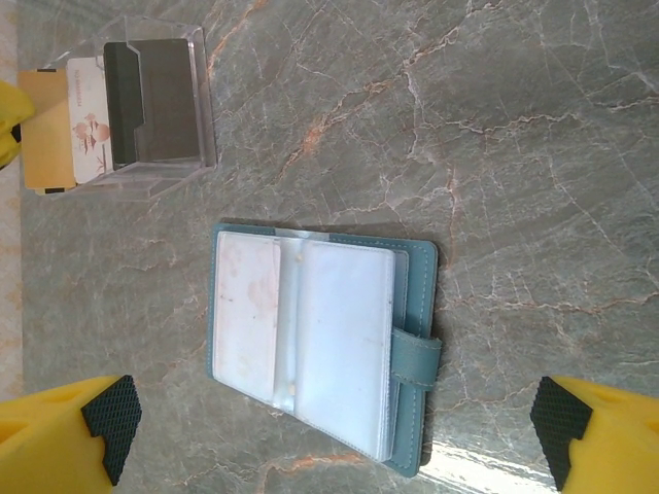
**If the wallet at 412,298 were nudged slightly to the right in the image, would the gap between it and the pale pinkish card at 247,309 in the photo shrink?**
No

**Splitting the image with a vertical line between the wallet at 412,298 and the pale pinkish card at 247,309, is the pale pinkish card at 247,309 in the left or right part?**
Left

